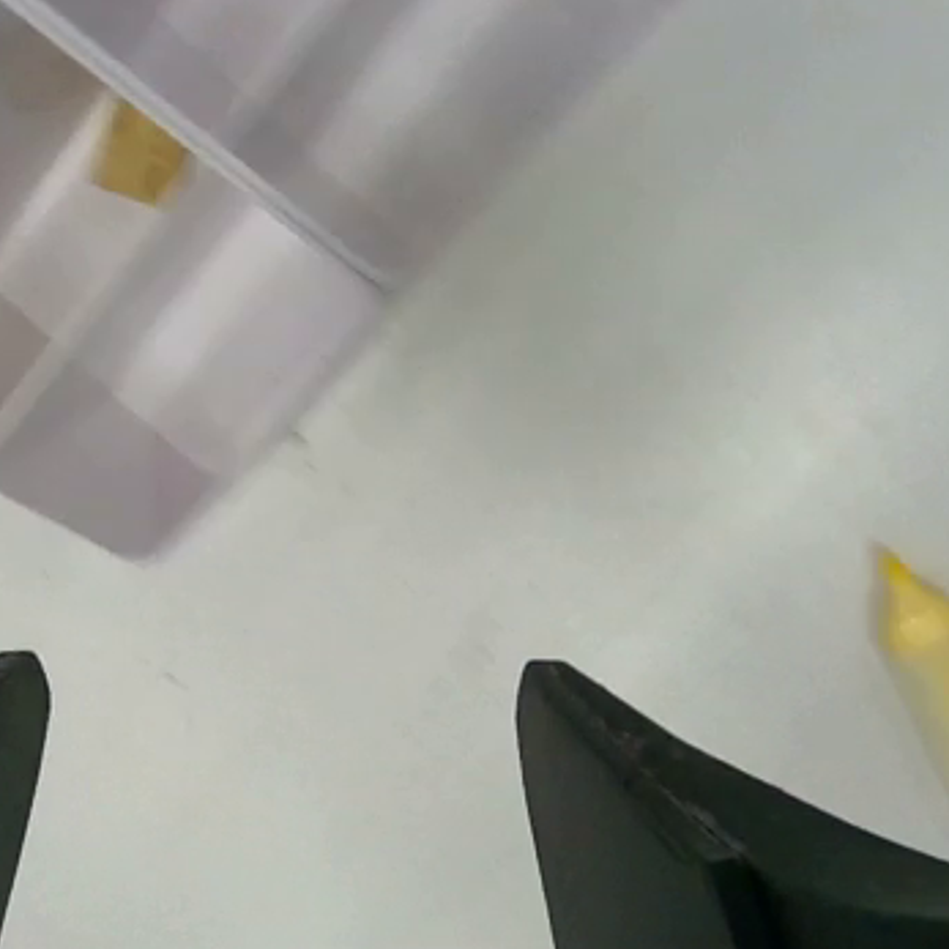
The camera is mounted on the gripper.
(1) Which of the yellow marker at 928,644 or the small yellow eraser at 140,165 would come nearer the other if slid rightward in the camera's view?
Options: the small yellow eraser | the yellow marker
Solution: the small yellow eraser
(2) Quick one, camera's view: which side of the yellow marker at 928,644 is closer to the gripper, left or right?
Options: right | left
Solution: left
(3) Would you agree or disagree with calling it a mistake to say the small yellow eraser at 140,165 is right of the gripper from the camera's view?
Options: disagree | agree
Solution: agree
